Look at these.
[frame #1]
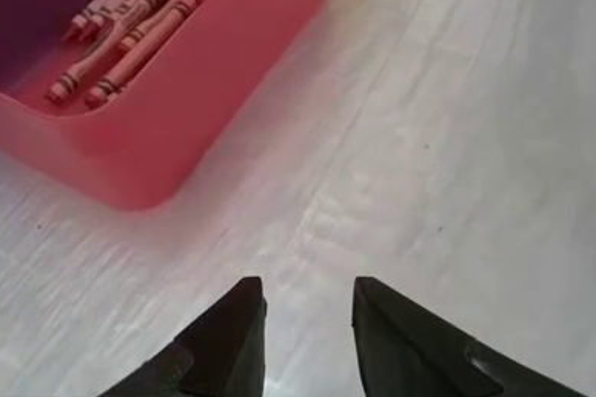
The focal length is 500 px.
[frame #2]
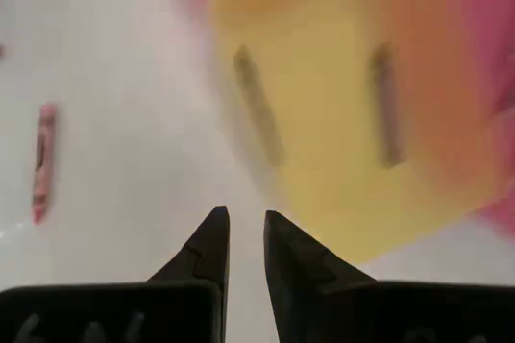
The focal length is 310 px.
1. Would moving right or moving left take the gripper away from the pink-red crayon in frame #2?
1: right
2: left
1: right
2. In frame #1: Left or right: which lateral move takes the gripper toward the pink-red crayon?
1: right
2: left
2: left
